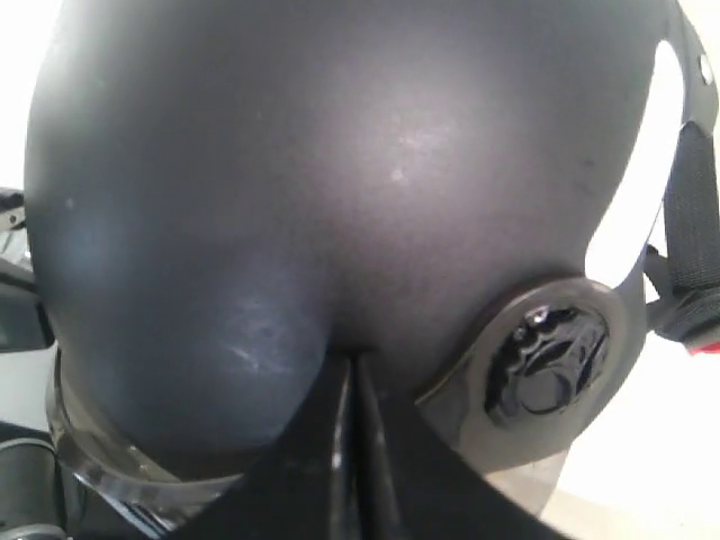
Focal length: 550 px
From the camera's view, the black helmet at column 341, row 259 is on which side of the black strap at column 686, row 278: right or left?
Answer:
Left
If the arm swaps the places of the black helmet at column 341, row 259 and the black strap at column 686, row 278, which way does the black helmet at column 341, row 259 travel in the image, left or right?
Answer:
Right
